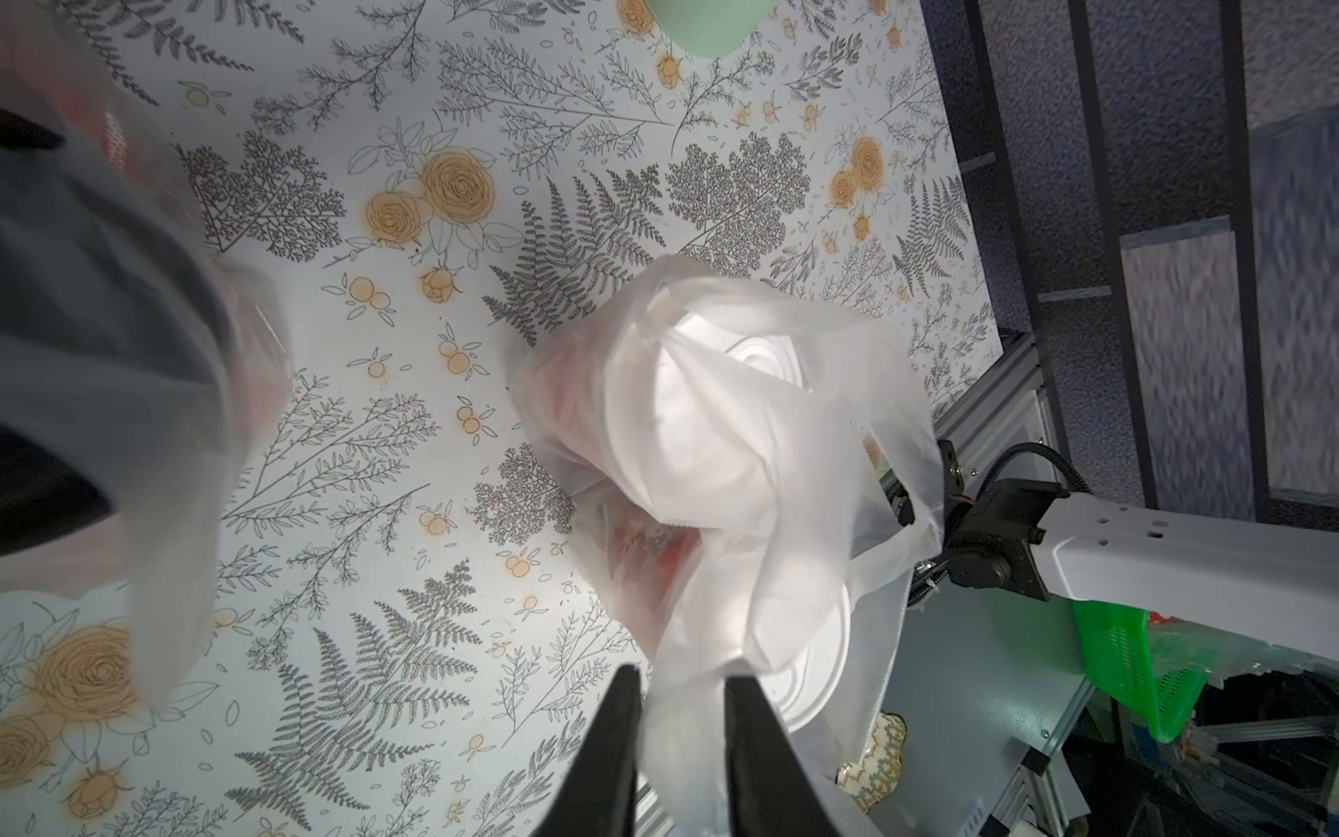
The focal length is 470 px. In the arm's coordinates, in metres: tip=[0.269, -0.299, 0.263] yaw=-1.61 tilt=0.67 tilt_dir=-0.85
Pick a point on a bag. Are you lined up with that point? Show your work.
Bag: at (708, 405)
Spot straight below the gripper: (491, 490)
Gap right in the image ≈ 0.041 m
Gap up in the image ≈ 0.052 m
Image right, in the arm's axes = (cos(yaw), sin(yaw)) = (cos(-1.61), sin(-1.61)) = (-0.039, -0.999)
Image up, in the arm's axes = (-sin(yaw), cos(yaw)) = (0.999, -0.039)
Move = gap right * image right + gap up * image up = 0.041 * (-0.039, -0.999) + 0.052 * (0.999, -0.039) = (0.050, -0.043) m
Goal = tip + move = (0.269, -0.299) + (0.050, -0.043) = (0.319, -0.342) m
Length of the move = sqrt(0.050^2 + (-0.043)^2) = 0.066 m
Lined up (within 0.02 m)? 0.066 >= 0.02, so no
